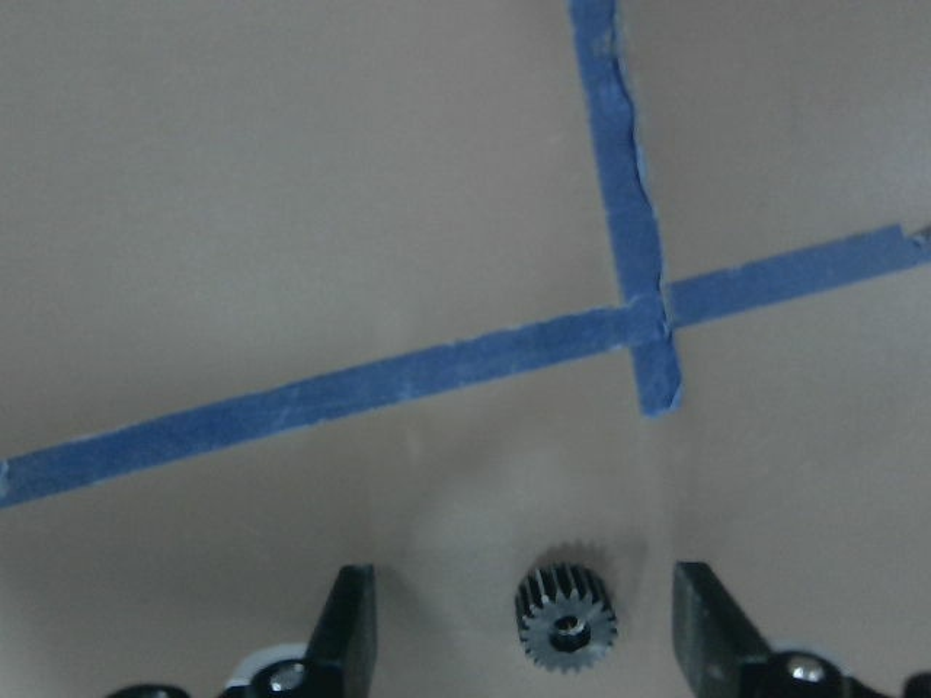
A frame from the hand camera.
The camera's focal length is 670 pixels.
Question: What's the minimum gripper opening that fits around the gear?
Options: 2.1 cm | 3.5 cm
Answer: 2.1 cm

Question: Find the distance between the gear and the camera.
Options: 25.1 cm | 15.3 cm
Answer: 15.3 cm

